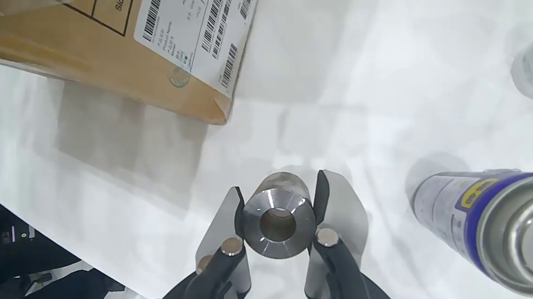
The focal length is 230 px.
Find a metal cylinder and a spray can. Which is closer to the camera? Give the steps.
Metal cylinder: at (280, 220), depth ≈ 9.9 cm
Spray can: at (524, 227), depth ≈ 6.9 cm
Depths: 6.9 < 9.9
Closer: spray can
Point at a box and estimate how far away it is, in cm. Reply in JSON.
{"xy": [149, 17], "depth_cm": 10.9}
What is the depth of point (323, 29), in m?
0.179
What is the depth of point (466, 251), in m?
0.088
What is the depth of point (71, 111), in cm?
27.0
